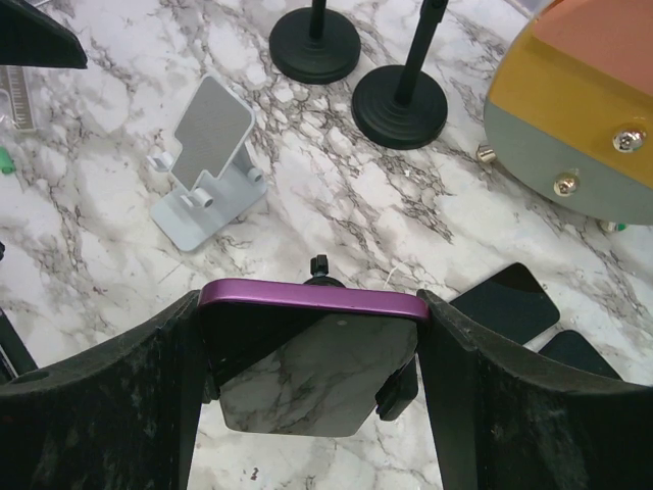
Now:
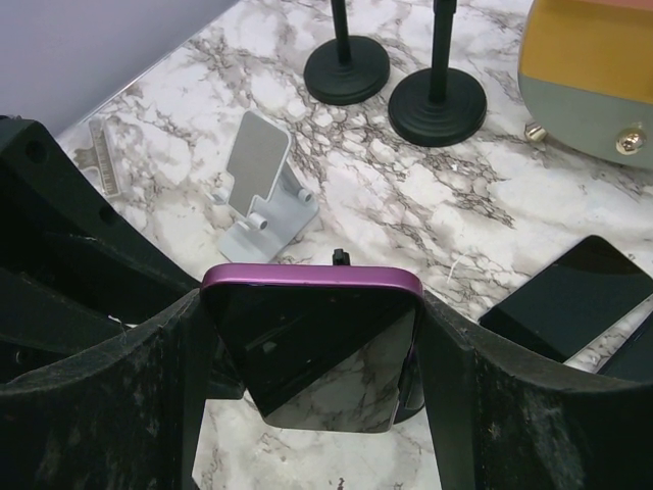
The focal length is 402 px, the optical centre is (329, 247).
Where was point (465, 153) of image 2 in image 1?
[419, 161]
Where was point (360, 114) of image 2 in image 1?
[323, 97]
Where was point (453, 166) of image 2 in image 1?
[406, 172]
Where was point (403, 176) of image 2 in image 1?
[357, 172]
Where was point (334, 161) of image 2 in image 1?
[289, 142]
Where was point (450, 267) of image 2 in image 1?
[388, 273]
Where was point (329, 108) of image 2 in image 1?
[291, 83]
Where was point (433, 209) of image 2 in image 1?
[380, 212]
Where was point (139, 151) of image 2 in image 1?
[64, 83]
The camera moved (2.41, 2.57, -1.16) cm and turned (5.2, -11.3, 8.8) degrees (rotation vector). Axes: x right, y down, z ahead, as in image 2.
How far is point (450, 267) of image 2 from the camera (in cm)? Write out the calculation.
In image 1: (388, 273)
Lens distortion: small
Corrected for the turn = (388, 273) rotated by (-5.2, 11.3, -8.8) degrees = (480, 296)
Parallax in x = 480 - 450 = 30 px
Pixels from centre = 480 - 329 = 151 px
Depth = (focal length × move right - pixels from centre × move ahead) / parallax = (402 × 2.41 - 151 × (-1.16)) / 30 = (968.82 - (-175.16)) / 30 = 1143.98 / 30 = 38.1 cm
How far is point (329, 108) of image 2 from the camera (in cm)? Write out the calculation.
In image 1: (291, 83)
Lens distortion: small
Corrected for the turn = (291, 83) rotated by (-5.2, 11.3, -8.8) degrees = (349, 126)
Parallax in x = 349 - 329 = 20 px
Pixels from centre = 349 - 329 = 20 px
Depth = (focal length × move right - pixels from centre × move ahead) / parallax = (402 × 2.41 - 20 × (-1.16)) / 20 = (968.82 - (-23.2)) / 20 = 992.02 / 20 = 49.6 cm
